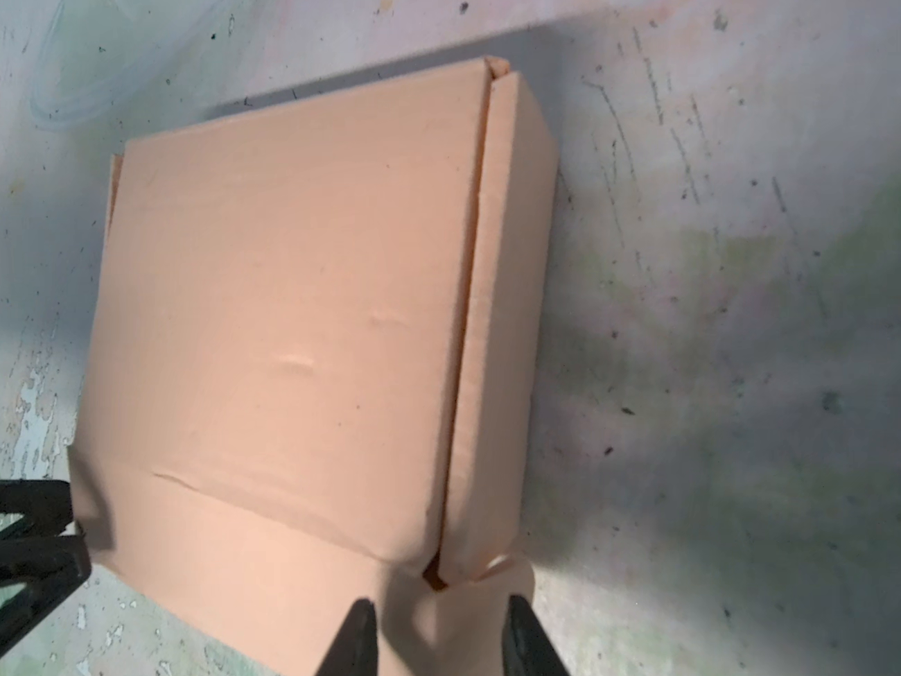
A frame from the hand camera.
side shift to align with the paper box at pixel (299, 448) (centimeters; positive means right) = -3.2
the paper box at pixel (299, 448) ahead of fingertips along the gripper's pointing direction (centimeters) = 2.8
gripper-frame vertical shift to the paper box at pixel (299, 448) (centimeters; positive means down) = -1.8
